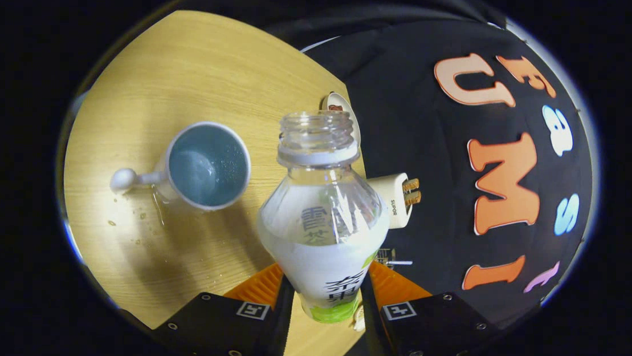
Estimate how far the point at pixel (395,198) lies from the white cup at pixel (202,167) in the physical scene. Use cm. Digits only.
35.0

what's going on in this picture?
a gripper is holding an open clear plastic bottle over a wooden table with a mug on it, next to a black cloth with colorful letters.

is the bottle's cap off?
yes, the bottle has no cap on it.

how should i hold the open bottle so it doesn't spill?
keep it upright and grip it gently

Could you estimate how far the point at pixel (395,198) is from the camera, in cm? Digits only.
35.6

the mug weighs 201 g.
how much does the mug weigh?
201 g

